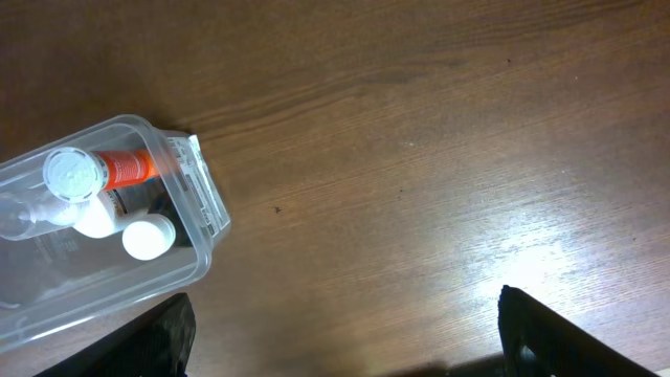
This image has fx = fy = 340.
> How far is the container at x=73, y=278 from my fingertips (inches)? Just the number.
15.7
